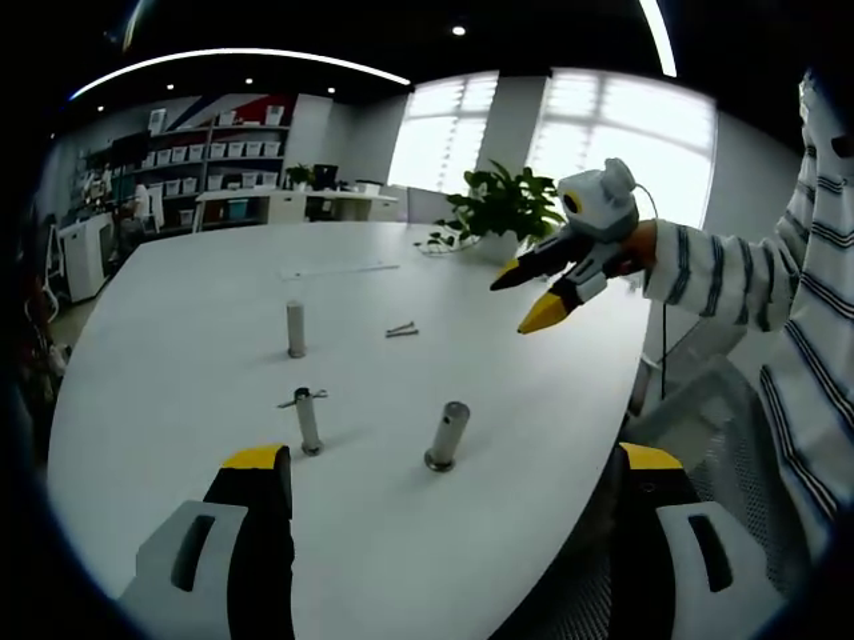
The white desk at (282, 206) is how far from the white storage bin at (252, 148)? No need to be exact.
232 centimeters
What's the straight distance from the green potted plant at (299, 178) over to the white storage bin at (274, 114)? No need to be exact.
208 centimeters
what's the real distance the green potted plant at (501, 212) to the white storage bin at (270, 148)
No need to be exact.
457 centimeters
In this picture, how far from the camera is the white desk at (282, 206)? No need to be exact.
224 centimeters
